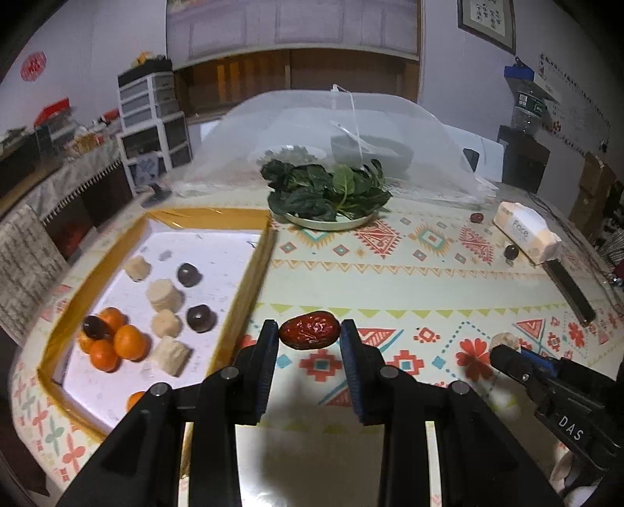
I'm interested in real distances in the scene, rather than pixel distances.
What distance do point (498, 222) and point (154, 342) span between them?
59.5 cm

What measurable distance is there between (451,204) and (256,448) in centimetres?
51.0

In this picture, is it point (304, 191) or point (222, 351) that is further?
point (304, 191)

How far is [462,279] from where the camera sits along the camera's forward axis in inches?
10.87

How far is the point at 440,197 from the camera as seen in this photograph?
0.422m

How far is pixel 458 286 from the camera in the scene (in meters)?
0.267

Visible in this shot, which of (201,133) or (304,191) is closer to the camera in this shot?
(304,191)

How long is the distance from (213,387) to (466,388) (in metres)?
0.087

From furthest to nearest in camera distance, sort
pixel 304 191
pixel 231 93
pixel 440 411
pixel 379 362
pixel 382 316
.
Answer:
pixel 231 93 → pixel 304 191 → pixel 382 316 → pixel 379 362 → pixel 440 411

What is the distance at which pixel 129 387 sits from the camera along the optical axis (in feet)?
0.527

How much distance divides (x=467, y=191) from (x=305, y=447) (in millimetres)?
520

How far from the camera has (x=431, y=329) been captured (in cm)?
22.3

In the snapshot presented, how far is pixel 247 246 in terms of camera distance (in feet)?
1.041

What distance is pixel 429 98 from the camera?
1043 mm

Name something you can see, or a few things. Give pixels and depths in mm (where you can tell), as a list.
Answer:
- red date (309, 332): 115 mm
- white mesh food cover (351, 129)
- yellow-rimmed tray (249, 281): 234 mm
- tissue pack (526, 231)

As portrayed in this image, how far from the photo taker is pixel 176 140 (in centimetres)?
116.2

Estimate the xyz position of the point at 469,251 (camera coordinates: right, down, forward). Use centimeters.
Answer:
(25.5, -2.1, 32.0)

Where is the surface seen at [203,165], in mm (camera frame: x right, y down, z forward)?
(-233, -217, 459)
